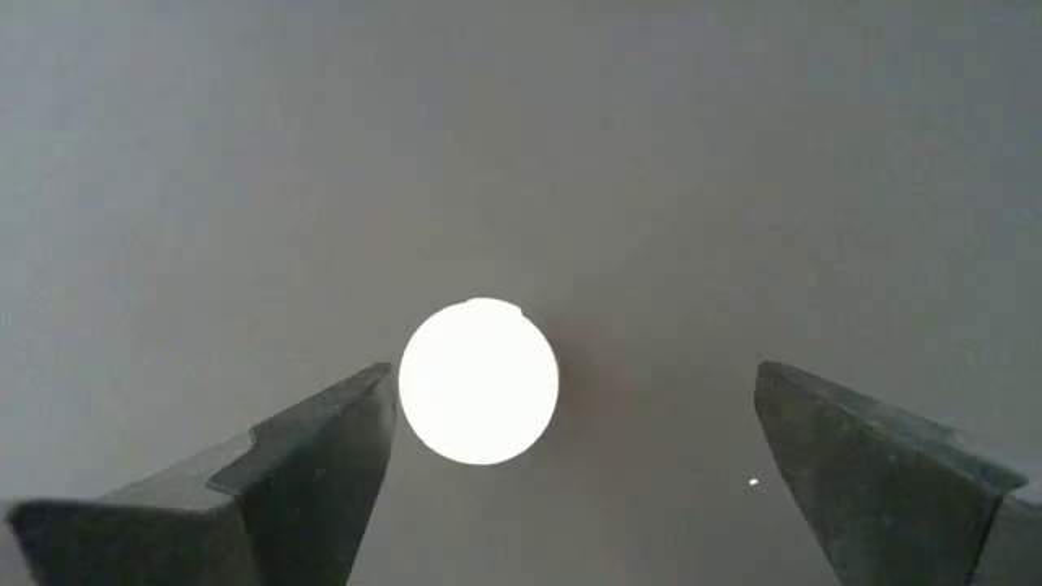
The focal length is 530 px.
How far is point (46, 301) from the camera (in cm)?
25.0
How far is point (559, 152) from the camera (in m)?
0.22
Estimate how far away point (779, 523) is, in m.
0.20
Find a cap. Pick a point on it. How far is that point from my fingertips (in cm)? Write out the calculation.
Where the fingertips would meet: pixel (574, 390), depth: about 11.0 cm
Cap: pixel (481, 380), depth: about 15.7 cm
Ahead = object depth - fingertip depth = 15.7 - 11.0 = 4.7 cm
Right of the fingertips: about -2.3 cm
Down from the fingertips: about 0.5 cm
Distance = sqrt(ahead^2 + right^2 + down^2) = sqrt(4.7^2 + (-2.3)^2 + 0.5^2) = 5.3 cm
